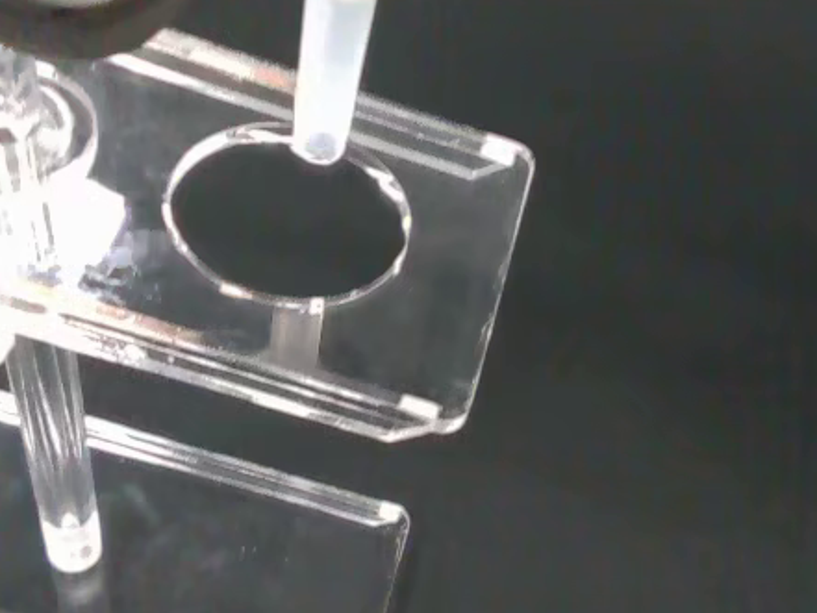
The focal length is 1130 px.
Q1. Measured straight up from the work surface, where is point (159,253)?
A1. about 18.6cm

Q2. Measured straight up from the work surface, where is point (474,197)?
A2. about 18.6cm

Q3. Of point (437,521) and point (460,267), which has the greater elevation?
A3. point (460,267)

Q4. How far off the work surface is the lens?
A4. about 35.0cm

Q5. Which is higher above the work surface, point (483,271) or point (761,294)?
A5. point (483,271)

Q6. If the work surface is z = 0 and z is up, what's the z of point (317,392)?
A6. about 18.6cm

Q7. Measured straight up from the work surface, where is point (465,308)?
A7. about 18.7cm

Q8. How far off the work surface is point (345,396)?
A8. about 18.6cm

